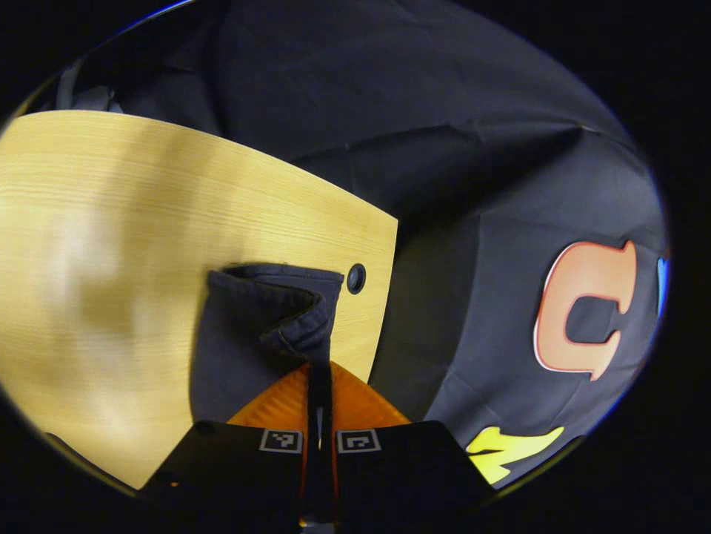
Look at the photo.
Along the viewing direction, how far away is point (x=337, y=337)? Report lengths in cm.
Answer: 39.8 cm.
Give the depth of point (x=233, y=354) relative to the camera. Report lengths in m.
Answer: 0.185 m.
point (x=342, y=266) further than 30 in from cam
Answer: No.
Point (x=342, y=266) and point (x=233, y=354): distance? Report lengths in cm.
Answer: 23.4 cm.
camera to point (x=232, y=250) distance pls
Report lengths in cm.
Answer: 22.0 cm.
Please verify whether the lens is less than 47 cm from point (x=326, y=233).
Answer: Yes.
